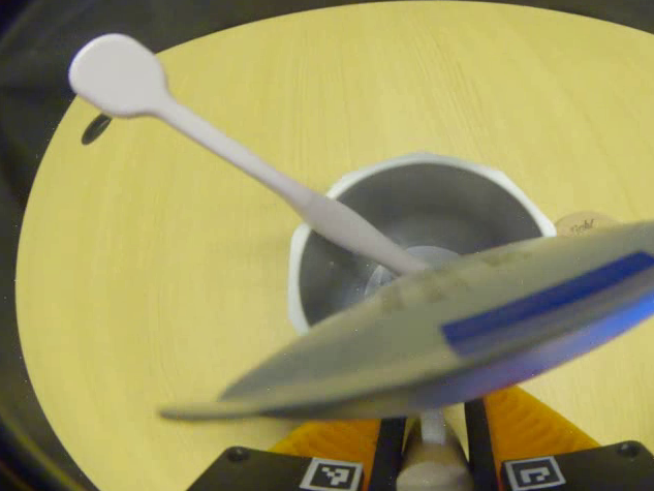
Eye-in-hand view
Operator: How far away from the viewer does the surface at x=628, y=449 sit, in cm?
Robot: Close to 4.6 cm.
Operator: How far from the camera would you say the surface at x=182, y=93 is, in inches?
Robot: Approximately 11.6 in.
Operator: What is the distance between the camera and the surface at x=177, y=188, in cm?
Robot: It's 24.4 cm away.
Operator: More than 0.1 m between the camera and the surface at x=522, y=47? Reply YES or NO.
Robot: YES
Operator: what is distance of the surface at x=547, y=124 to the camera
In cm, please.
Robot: Somewhere near 19.7 cm.
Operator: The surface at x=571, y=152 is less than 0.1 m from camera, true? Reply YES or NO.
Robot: NO
